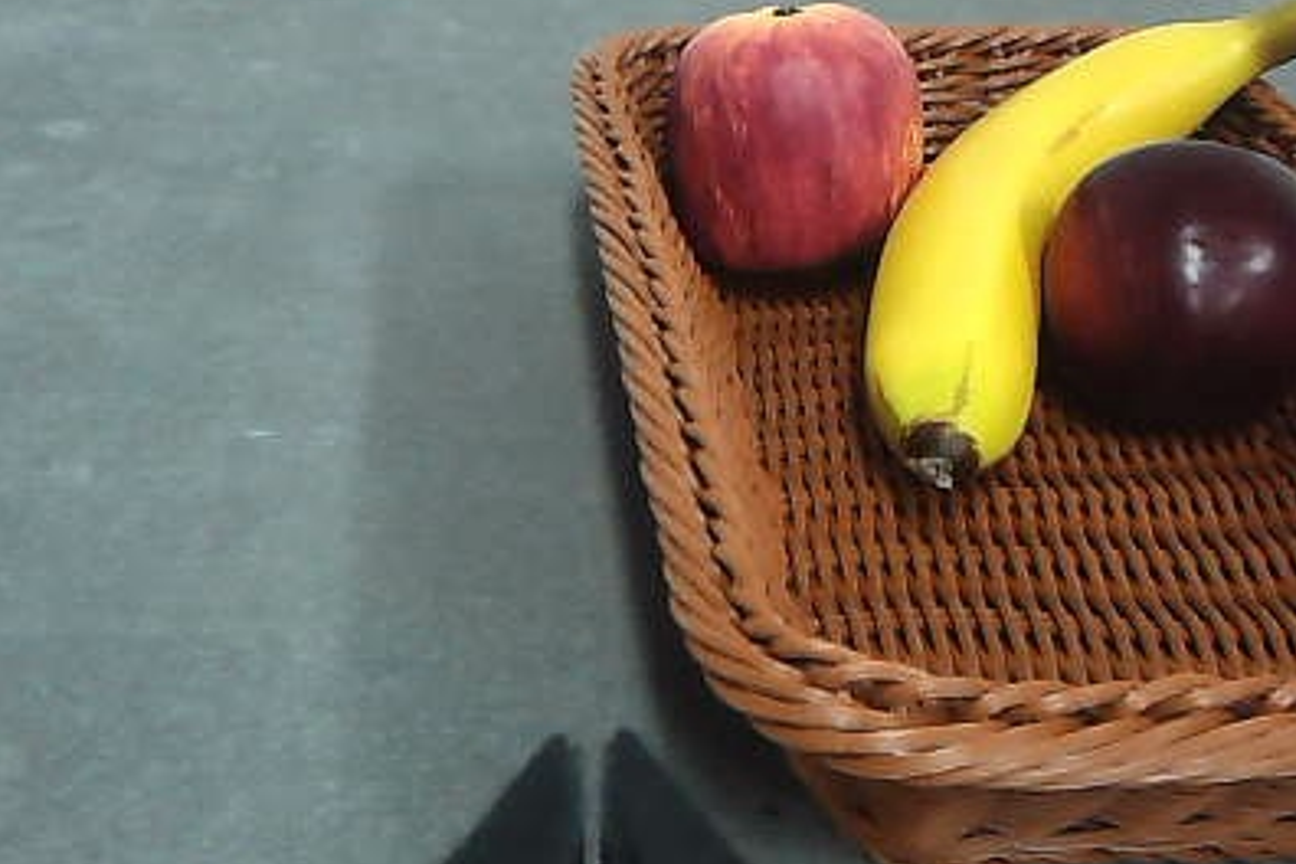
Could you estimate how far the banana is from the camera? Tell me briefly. It's about 34.6 cm away.
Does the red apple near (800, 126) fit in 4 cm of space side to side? No
